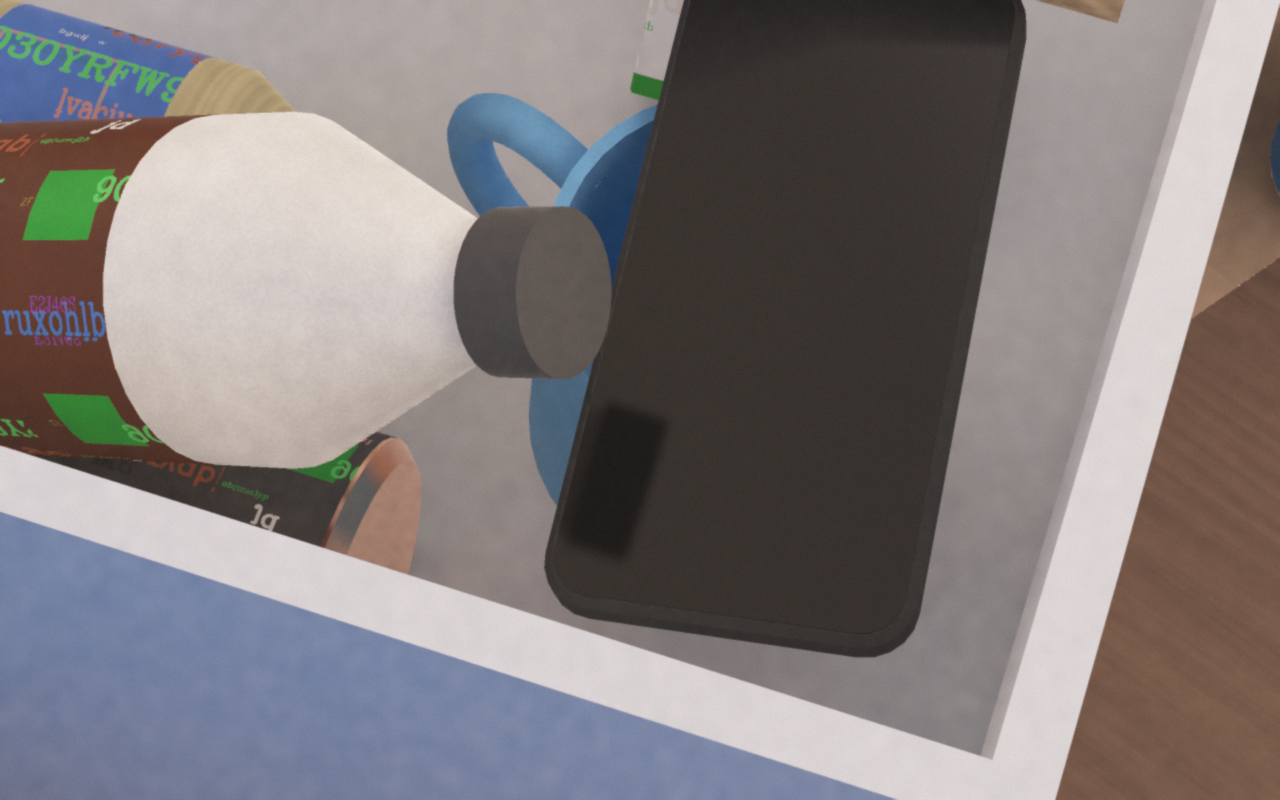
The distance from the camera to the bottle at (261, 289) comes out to 0.46 metres.
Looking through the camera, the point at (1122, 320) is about 0.42 metres away.
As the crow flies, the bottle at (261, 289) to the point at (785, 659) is 0.21 metres.
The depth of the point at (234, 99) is 0.64 metres.
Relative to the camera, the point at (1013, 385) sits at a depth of 0.66 metres.
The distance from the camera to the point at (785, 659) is 0.62 metres.
